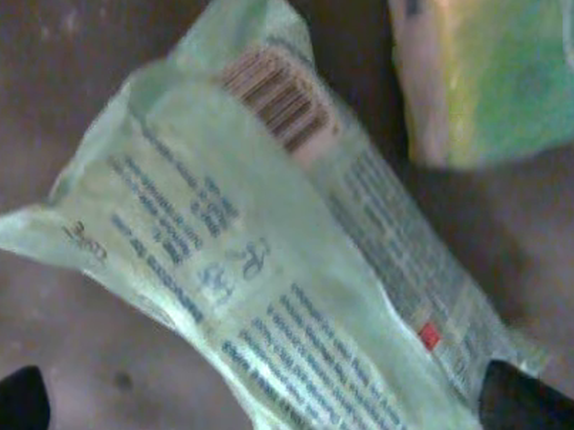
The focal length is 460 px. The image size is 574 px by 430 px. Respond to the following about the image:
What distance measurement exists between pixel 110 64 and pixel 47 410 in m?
0.089

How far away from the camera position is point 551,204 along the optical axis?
14.2 centimetres

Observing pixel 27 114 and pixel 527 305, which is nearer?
pixel 27 114

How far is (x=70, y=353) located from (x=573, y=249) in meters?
0.156

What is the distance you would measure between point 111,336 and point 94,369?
0.012 metres

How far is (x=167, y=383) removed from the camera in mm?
137

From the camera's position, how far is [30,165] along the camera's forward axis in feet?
0.419

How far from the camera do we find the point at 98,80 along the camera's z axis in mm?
127

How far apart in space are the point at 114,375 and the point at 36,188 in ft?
0.196

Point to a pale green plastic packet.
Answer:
(281,311)

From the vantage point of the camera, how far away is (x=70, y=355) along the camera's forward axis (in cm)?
13.4

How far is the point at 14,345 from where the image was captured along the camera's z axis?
131 mm

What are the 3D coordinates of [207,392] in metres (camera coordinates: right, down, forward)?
(-0.024, 0.054, 0.138)

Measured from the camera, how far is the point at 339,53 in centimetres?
13.3

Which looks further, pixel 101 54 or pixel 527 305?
pixel 527 305

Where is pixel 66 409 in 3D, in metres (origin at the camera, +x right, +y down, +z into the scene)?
(-0.068, 0.060, 0.137)

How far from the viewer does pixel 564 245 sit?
144 mm
